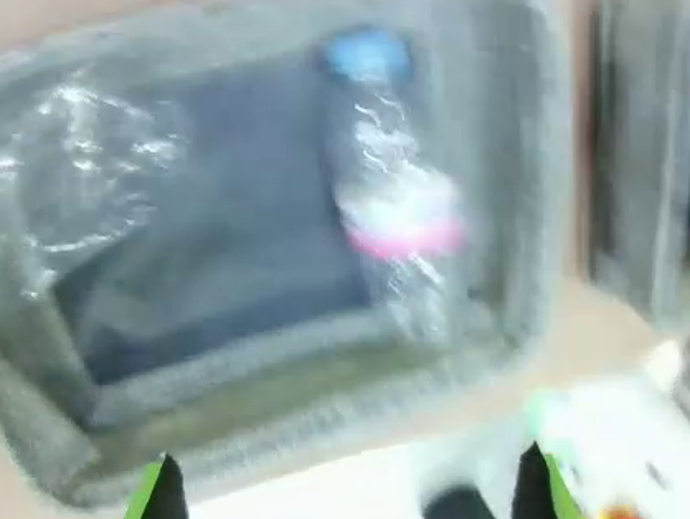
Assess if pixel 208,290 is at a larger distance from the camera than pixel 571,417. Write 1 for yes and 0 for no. 0
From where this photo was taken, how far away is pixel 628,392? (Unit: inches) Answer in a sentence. From the viewpoint of this photo, pixel 628,392 is 24.6 in away.
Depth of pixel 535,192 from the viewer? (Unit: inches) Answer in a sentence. From the viewpoint of this photo, pixel 535,192 is 11.3 in away.
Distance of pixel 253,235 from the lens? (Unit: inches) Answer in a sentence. Pixel 253,235 lies at roughly 12.6 in from the camera.
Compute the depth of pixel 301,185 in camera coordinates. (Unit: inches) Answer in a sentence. Pixel 301,185 lies at roughly 12.5 in from the camera.
